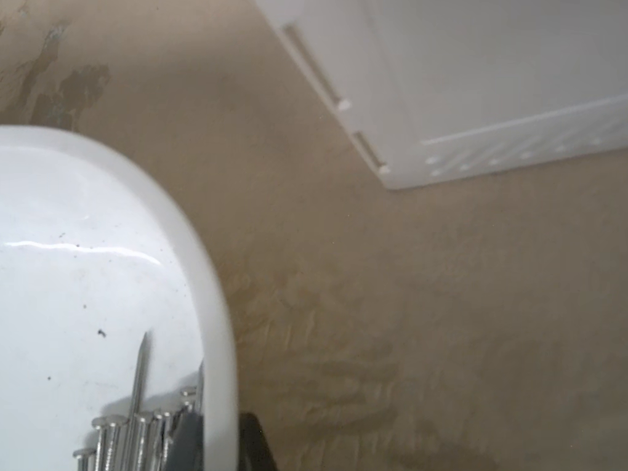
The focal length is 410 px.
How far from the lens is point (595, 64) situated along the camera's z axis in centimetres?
7.7

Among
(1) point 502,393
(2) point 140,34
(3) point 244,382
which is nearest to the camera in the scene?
(1) point 502,393

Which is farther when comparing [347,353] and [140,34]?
[140,34]

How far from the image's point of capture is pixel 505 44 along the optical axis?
0.223ft

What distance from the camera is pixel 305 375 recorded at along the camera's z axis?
12.7 centimetres

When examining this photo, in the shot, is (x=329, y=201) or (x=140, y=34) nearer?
(x=329, y=201)

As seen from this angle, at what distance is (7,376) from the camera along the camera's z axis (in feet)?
0.43

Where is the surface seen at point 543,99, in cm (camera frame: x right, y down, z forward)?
(4.0, -2.4, 8.6)

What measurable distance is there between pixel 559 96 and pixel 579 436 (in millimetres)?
67

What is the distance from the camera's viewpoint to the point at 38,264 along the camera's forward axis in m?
0.13

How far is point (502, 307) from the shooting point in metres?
0.12

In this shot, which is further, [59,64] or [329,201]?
[59,64]

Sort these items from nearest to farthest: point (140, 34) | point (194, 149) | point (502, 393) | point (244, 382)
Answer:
point (502, 393) < point (244, 382) < point (194, 149) < point (140, 34)

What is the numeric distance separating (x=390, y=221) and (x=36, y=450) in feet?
0.45

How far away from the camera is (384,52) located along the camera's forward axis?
0.214ft

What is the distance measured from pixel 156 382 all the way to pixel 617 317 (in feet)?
0.40

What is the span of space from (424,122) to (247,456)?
2.74 inches

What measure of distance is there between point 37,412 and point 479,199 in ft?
0.50

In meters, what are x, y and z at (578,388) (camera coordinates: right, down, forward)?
(0.055, 0.030, 0.108)

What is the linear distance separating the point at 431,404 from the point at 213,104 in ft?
0.38

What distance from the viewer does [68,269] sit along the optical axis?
0.13m

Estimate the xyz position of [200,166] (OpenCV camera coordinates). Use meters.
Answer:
(-0.044, -0.025, 0.153)

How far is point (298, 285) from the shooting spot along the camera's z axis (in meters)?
0.13
